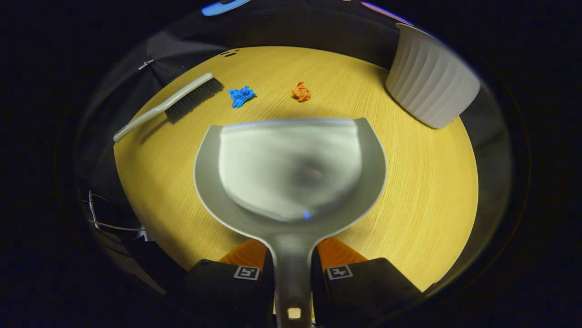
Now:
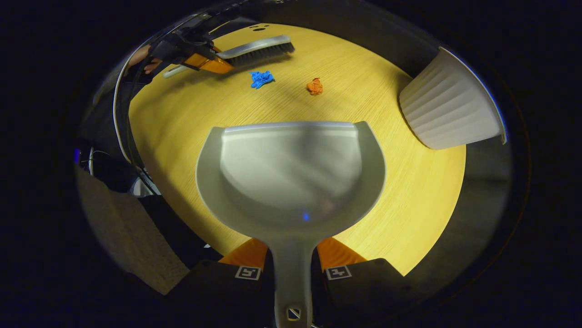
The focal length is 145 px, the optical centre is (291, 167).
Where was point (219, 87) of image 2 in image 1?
[197, 114]
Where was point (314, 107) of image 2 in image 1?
[308, 113]
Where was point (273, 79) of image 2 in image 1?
[254, 94]
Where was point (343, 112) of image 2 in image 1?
[340, 112]
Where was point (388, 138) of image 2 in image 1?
[395, 128]
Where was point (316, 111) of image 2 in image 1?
[311, 116]
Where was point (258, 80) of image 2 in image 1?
[238, 98]
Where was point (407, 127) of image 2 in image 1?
[406, 113]
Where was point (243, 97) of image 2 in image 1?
[226, 118]
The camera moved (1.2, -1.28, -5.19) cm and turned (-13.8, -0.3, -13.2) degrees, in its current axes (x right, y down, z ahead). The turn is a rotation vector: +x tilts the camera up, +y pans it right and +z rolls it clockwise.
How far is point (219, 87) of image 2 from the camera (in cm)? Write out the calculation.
Same point in image 1: (197, 114)
Lens distortion: too large to triangulate
Depth: about 24.2 cm
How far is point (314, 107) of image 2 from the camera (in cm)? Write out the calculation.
Same point in image 1: (308, 113)
Lens distortion: too large to triangulate
Depth: about 23.3 cm
